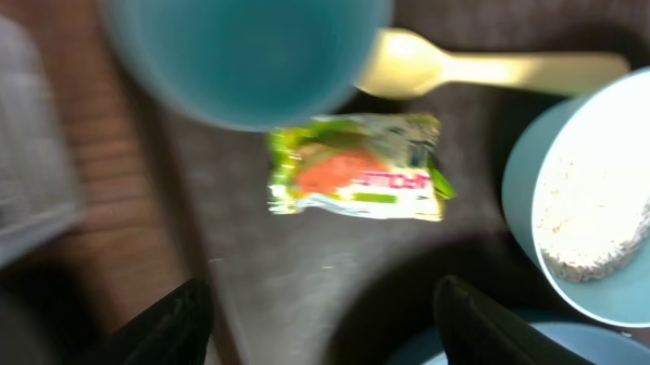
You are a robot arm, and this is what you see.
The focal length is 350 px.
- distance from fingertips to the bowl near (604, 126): 182 millimetres.
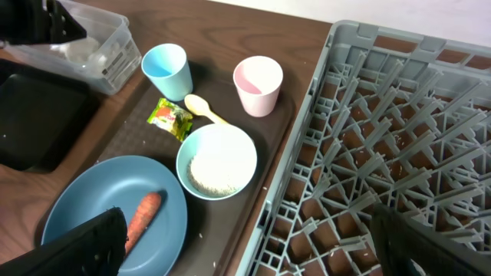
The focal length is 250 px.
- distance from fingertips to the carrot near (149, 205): 312 millimetres.
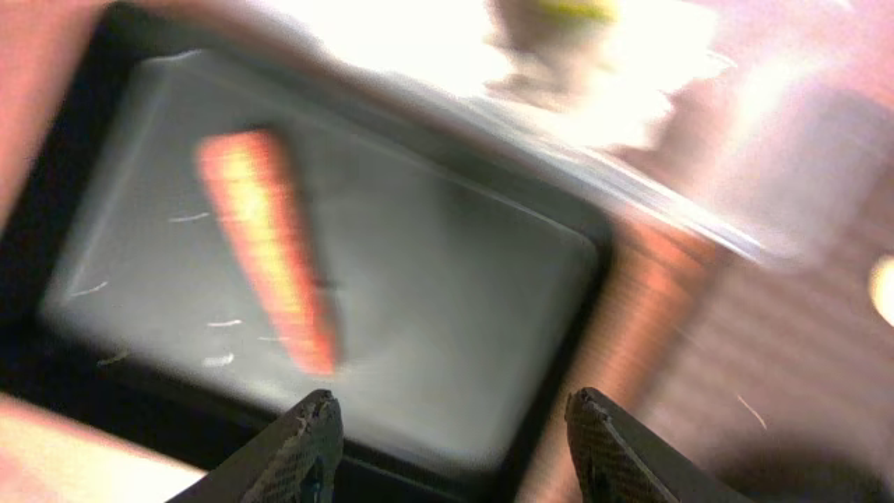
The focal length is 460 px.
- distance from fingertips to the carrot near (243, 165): 170 millimetres.
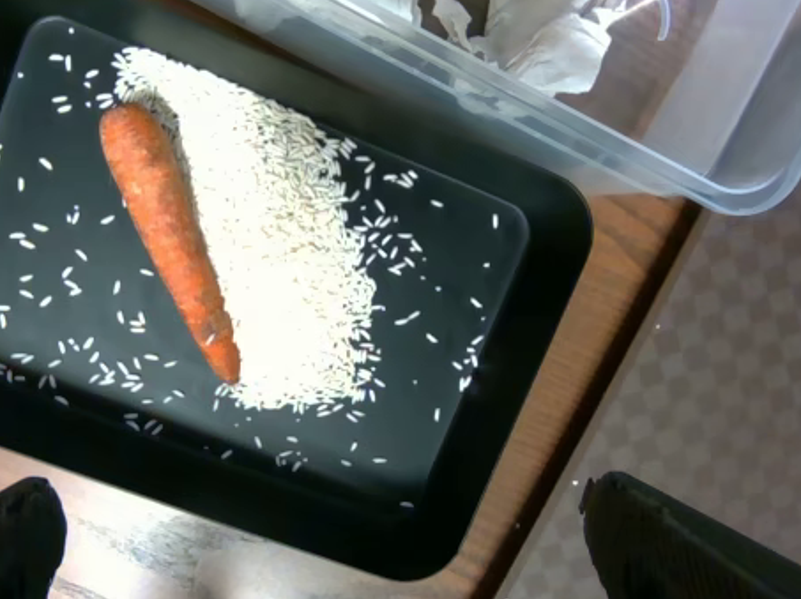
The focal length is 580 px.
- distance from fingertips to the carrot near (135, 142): 187 millimetres.
